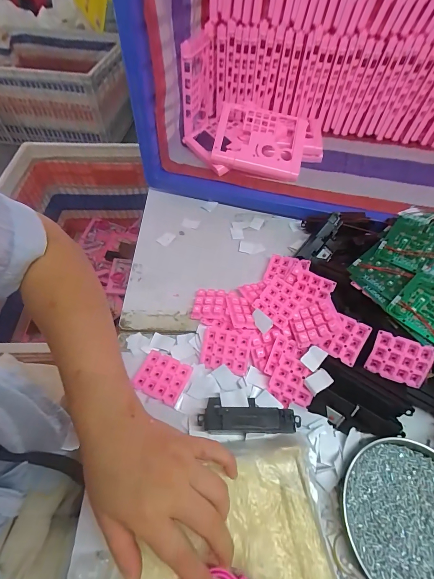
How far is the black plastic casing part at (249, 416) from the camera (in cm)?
31.6
